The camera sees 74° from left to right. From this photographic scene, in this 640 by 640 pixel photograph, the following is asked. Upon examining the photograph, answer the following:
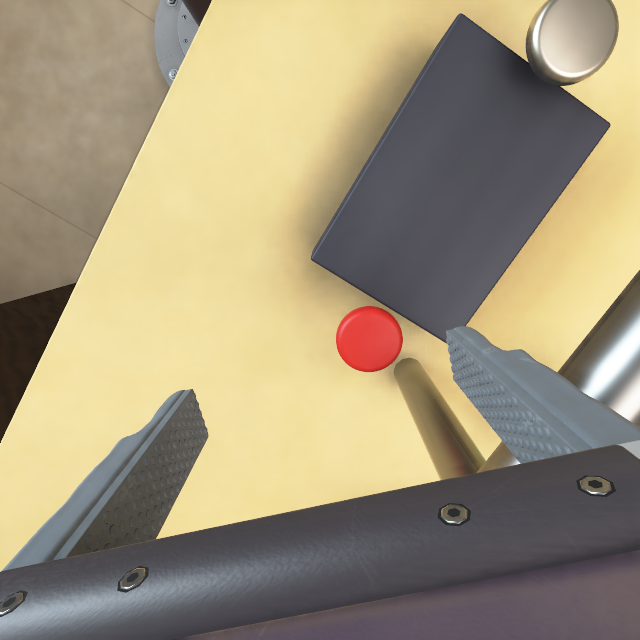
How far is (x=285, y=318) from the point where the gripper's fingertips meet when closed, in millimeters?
148

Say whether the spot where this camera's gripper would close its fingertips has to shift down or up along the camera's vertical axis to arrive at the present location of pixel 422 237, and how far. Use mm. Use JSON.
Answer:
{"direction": "up", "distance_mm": 79}

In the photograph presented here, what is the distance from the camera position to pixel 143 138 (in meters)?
1.086

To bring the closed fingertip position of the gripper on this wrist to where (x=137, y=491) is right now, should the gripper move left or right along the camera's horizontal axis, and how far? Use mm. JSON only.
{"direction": "left", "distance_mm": 55}

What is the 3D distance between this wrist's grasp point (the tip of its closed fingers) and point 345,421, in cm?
17.4

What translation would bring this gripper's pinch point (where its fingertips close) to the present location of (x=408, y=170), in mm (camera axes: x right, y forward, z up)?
(51, 68, 118)

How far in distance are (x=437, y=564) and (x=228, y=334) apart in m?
0.288

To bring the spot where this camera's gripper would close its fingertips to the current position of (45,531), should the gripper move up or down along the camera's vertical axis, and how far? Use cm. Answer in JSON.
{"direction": "down", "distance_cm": 2.4}

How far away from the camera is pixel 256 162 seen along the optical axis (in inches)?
11.74

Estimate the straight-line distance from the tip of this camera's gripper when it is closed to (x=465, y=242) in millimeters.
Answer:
141

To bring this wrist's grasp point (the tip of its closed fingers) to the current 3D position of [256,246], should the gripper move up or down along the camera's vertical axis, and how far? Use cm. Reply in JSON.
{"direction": "up", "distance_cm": 8.3}

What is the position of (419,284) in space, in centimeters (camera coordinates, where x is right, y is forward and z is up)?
(6.3, 26.9, 2.3)

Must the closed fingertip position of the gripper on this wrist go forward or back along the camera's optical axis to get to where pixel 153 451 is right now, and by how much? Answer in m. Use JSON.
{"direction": "back", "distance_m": 0.044}

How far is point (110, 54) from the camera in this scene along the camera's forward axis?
1039mm

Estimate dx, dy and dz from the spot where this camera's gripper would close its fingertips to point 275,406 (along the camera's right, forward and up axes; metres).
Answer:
(-0.038, 0.160, -0.042)

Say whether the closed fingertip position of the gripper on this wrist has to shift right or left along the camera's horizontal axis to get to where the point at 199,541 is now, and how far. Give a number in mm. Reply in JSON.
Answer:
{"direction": "left", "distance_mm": 22}

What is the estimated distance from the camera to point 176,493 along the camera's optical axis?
0.485ft

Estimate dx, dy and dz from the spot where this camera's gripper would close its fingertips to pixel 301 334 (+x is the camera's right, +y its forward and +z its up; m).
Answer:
(-0.016, 0.145, 0.017)

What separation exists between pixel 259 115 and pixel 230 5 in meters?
0.068

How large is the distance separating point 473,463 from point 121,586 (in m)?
0.164
